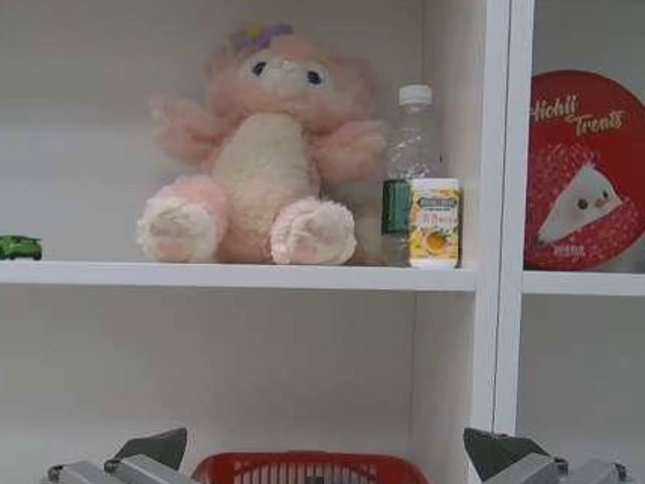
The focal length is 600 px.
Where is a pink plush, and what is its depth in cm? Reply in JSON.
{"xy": [285, 128], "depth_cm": 60.0}
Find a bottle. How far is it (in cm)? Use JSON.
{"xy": [412, 153], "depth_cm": 58.2}
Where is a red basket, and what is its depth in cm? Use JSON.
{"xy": [265, 472], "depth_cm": 72.8}
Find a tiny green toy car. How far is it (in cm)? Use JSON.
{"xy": [8, 246], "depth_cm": 56.9}
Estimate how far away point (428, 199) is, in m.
0.529
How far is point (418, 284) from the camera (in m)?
0.487
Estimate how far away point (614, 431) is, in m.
0.748
